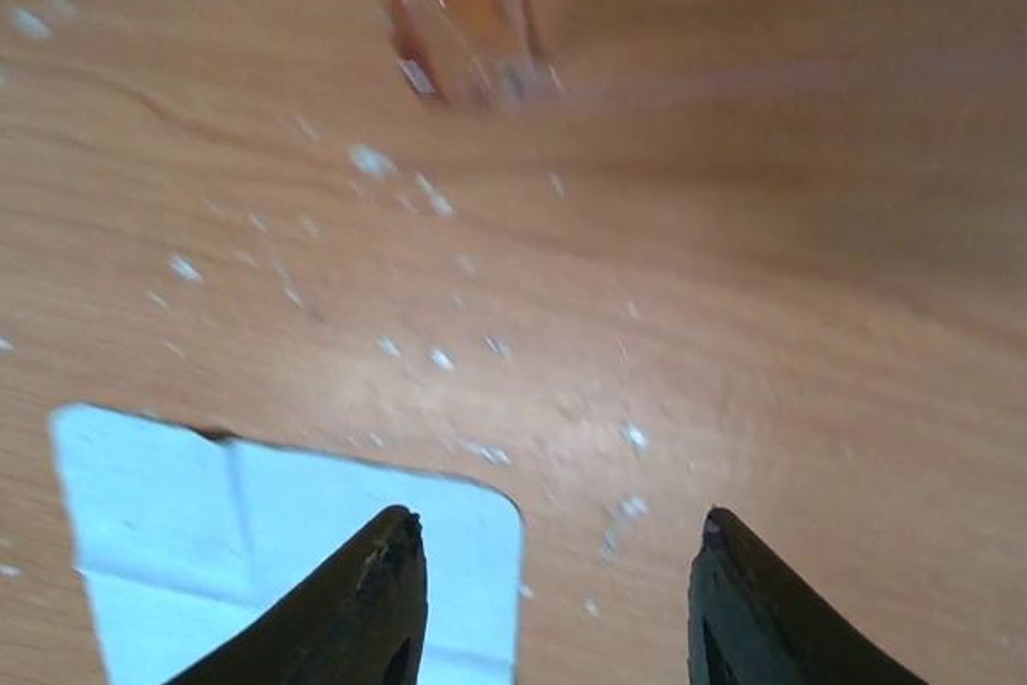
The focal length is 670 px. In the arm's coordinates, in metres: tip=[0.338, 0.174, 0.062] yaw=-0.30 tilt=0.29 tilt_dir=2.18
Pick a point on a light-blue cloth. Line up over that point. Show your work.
Light-blue cloth: at (195, 530)
Spot straight below the gripper: (612, 392)
Error right in the image ≈ -0.115 m
Error up in the image ≈ -0.051 m
Image right, in the arm's axes = (cos(yaw), sin(yaw)) = (cos(-0.30), sin(-0.30)) = (0.955, -0.296)
Image up, in the arm's axes = (-sin(yaw), cos(yaw)) = (0.296, 0.955)
Move = error right × image right + error up × image up = -0.115 × (0.955, -0.296) + (-0.051) × (0.296, 0.955) = (-0.125, -0.015) m
Target = tip + move = (0.338, 0.174) + (-0.125, -0.015) = (0.213, 0.159) m
Length of the move = √((-0.125)² + (-0.015)²) = 0.126 m
Lined up to begin with (within 0.02 m)? 0.126 ≥ 0.02, so no
